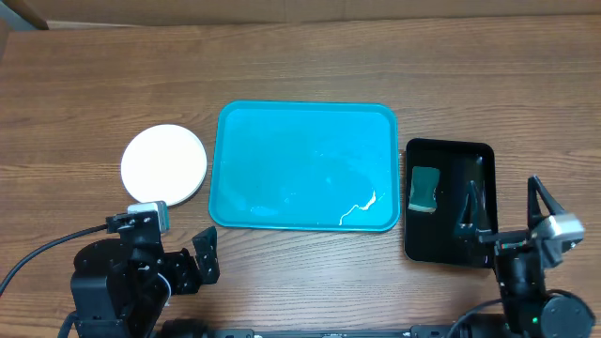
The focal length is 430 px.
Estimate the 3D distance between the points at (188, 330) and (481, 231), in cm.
47.2
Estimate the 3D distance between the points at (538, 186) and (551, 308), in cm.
18.7
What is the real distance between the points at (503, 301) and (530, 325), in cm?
6.4
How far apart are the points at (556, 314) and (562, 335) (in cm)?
2.3
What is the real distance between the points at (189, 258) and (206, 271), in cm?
3.7
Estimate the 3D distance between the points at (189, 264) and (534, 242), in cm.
45.0
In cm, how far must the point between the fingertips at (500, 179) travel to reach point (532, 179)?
4.7
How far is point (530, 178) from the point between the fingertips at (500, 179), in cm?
4.7
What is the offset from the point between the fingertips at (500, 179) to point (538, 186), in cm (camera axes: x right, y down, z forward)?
4.8, 0.9, -0.9
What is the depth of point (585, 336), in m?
0.47
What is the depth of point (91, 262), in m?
0.43
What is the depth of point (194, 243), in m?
0.56
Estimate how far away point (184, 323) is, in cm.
70.3
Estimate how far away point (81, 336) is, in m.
0.44
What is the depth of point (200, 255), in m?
0.56
